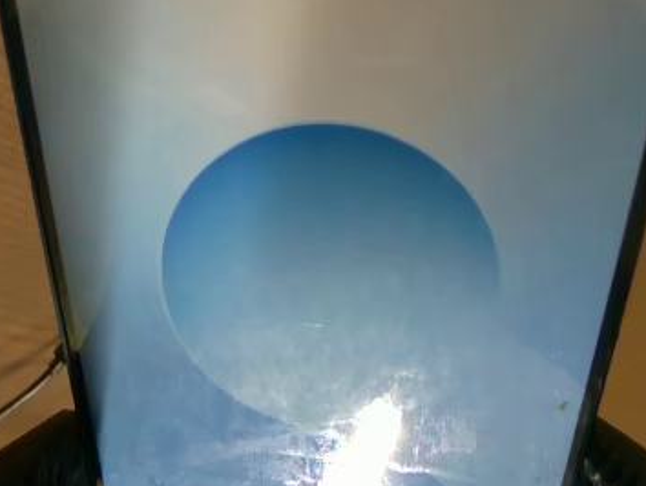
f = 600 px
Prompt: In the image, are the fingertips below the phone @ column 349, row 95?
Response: yep

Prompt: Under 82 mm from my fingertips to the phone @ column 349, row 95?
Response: yep

